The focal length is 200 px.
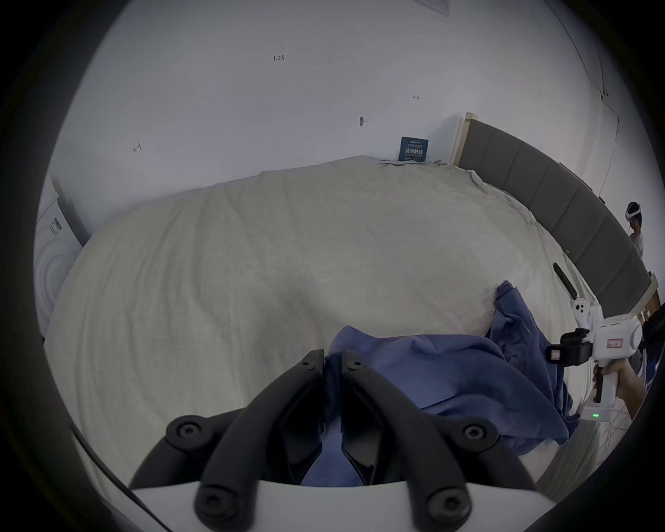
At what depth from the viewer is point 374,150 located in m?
0.817

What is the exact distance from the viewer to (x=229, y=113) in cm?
52.4

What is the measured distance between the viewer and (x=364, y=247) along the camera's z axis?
0.391m

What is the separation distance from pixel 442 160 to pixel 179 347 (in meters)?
1.355

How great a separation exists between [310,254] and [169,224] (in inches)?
18.75

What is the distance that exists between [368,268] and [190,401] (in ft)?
1.203

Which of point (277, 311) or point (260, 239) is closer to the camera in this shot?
point (277, 311)

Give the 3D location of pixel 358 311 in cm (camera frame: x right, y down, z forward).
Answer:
(3.9, 7.0, 29.8)

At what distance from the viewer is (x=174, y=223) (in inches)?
17.86

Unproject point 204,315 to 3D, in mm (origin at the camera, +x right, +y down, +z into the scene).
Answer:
(-213, 80, 274)

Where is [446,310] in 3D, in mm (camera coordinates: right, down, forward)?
(197, 75, 299)

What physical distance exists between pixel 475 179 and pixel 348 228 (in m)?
0.737

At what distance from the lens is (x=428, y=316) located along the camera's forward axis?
0.293 m

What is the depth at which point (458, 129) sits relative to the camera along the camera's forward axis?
773mm

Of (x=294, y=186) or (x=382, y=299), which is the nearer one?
(x=382, y=299)

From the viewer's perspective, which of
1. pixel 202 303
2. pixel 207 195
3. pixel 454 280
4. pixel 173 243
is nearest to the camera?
pixel 202 303

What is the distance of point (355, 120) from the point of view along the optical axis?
2.266 feet

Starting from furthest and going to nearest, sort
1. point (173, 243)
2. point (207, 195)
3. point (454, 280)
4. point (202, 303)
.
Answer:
point (207, 195)
point (173, 243)
point (454, 280)
point (202, 303)

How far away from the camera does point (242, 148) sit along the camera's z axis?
2.124 ft

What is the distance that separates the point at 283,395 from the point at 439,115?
1210 millimetres

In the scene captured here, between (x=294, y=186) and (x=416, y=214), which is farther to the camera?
(x=294, y=186)

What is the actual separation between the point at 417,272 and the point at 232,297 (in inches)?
13.29

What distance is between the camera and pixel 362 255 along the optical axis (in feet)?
1.243
